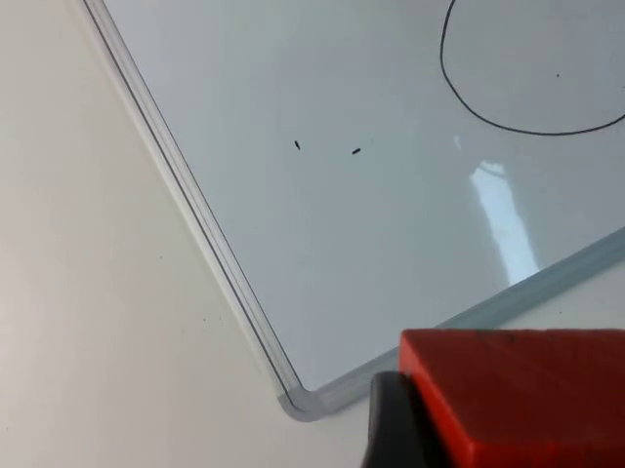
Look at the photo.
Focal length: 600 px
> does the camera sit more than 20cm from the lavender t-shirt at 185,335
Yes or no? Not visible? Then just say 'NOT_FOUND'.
NOT_FOUND
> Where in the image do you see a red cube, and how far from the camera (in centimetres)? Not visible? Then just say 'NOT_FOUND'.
518,395, 9.6cm
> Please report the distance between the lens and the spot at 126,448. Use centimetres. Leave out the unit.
38.1
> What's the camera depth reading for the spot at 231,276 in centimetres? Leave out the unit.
38.4
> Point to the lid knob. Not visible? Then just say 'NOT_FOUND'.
NOT_FOUND
